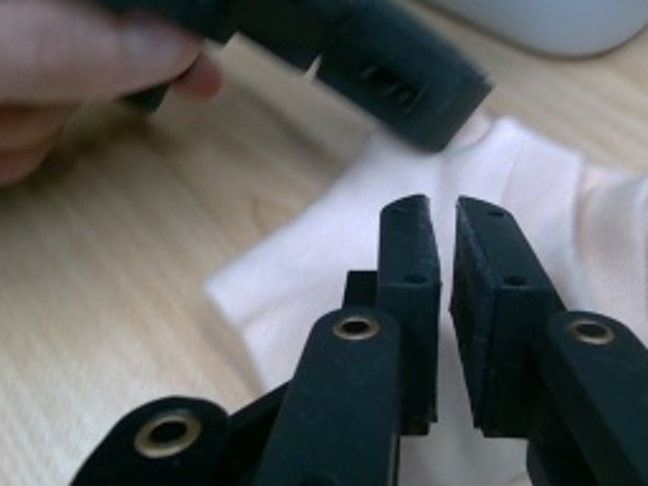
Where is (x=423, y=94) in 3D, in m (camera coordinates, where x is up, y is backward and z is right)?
(0.036, -0.129, 0.024)

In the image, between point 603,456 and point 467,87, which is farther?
point 467,87

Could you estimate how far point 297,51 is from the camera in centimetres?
11.7

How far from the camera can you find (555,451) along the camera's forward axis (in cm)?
6.4

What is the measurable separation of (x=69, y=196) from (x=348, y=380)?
14.2 cm

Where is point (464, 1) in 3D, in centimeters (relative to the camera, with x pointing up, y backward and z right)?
(8.0, -17.6, 4.7)

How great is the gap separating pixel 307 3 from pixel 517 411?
0.283 feet

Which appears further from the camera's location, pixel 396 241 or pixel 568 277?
pixel 568 277

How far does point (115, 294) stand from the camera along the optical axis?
15.2 cm

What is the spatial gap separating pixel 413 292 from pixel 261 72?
0.139m

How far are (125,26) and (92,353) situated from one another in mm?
79

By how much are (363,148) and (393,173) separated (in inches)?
0.85

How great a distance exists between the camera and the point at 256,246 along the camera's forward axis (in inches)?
5.87

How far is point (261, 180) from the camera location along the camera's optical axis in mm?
164

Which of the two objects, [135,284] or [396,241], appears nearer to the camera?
[396,241]

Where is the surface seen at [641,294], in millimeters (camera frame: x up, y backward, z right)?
(-10, -95, 59)

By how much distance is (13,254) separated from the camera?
0.166m

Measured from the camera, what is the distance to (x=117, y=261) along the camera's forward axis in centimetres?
15.8

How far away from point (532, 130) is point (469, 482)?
106mm

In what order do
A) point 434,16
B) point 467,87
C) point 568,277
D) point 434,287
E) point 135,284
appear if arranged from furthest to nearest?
point 434,16
point 135,284
point 467,87
point 568,277
point 434,287

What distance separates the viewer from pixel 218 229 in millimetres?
157

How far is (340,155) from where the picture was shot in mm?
163

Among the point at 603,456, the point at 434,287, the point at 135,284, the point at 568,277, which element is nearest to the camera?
the point at 603,456
